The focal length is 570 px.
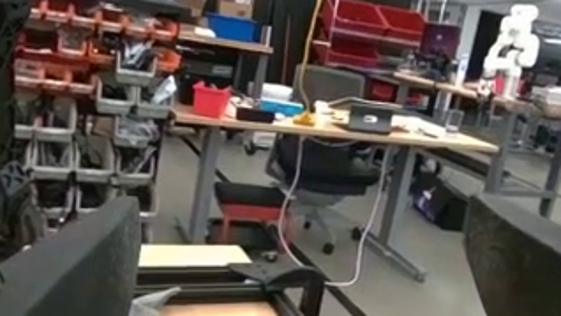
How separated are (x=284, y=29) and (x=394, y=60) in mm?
977

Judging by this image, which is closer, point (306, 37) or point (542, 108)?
point (542, 108)

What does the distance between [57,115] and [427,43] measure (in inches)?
146.43

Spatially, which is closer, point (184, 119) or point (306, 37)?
point (184, 119)

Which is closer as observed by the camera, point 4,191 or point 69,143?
point 4,191

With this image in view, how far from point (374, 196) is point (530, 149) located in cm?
245.9

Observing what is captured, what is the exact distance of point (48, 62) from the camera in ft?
7.00

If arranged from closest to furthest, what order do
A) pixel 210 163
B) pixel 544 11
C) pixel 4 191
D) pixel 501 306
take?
pixel 501 306 → pixel 4 191 → pixel 210 163 → pixel 544 11

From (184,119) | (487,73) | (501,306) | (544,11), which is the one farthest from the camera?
(544,11)

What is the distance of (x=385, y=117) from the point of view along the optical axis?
2.78m

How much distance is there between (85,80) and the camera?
2.19 m

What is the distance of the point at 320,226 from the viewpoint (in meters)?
3.48

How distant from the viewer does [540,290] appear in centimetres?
8.5

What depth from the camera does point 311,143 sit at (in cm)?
300.0

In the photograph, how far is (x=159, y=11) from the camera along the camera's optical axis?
220.7 centimetres

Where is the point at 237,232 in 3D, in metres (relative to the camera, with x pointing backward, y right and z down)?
(-2.958, -0.226, 0.377)

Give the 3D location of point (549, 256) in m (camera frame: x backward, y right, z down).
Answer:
(-0.083, 0.038, 0.014)

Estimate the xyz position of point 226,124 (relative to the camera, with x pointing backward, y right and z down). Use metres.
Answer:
(-2.370, -0.227, -0.141)

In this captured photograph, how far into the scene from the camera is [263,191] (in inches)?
117.44

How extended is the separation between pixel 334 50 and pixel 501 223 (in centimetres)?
497.0

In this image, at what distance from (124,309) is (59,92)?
220.9cm

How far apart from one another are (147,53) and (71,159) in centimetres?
50.7

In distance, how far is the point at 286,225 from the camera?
3.12 meters
